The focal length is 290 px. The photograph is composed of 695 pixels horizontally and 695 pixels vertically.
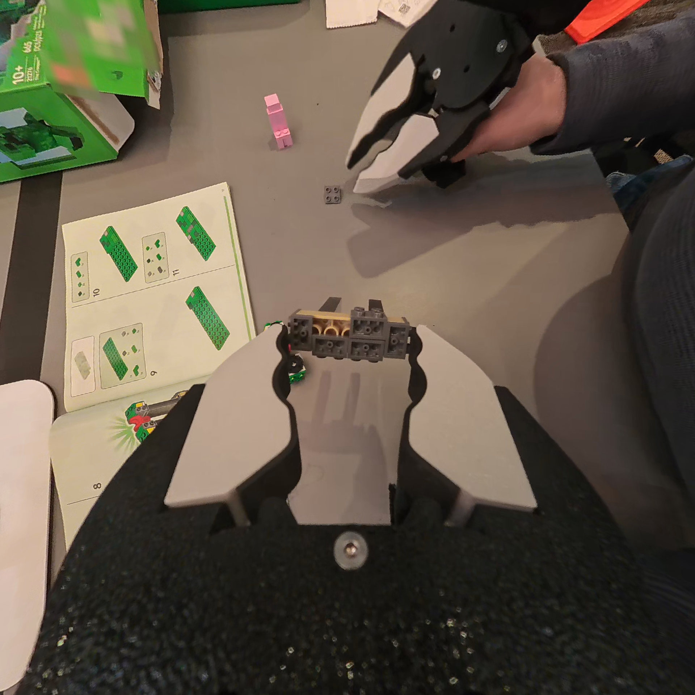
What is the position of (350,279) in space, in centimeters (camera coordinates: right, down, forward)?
(0.3, -6.4, 27.7)

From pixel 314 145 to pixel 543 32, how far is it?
0.212 meters

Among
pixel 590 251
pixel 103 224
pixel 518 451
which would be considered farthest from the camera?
pixel 103 224

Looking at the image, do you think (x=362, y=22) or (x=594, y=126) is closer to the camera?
(x=594, y=126)

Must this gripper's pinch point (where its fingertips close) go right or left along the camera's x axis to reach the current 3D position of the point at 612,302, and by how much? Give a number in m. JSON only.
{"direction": "right", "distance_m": 0.234}

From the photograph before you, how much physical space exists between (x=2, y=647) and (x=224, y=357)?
25.9cm

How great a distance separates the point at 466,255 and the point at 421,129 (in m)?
0.111

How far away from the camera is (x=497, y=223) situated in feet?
0.929

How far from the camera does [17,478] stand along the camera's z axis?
0.798 ft

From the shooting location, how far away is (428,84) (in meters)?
0.227

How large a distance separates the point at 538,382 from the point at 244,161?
36.6 centimetres

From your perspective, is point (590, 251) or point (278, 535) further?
point (590, 251)

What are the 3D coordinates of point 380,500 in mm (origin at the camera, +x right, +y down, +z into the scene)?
(26, 120, 229)

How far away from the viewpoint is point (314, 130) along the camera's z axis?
0.324 metres

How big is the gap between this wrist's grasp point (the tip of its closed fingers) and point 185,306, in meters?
0.205

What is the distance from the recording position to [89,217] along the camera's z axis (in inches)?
12.22

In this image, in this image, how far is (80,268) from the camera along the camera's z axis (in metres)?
0.292

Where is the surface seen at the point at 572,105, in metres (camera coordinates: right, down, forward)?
(0.173, -0.186, 0.224)

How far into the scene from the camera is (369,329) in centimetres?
12.8

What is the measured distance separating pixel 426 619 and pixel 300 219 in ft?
1.022

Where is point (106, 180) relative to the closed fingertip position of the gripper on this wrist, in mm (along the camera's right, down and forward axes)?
(-265, -176, 177)

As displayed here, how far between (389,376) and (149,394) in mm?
206

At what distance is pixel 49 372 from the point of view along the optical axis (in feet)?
0.885

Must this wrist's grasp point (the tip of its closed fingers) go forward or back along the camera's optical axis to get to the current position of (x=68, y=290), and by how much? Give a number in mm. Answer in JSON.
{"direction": "forward", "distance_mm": 143}

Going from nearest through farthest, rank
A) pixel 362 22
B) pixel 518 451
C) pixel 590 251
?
pixel 518 451
pixel 590 251
pixel 362 22

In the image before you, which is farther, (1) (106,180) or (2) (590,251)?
(1) (106,180)

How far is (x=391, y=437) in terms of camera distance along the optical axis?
24.0cm
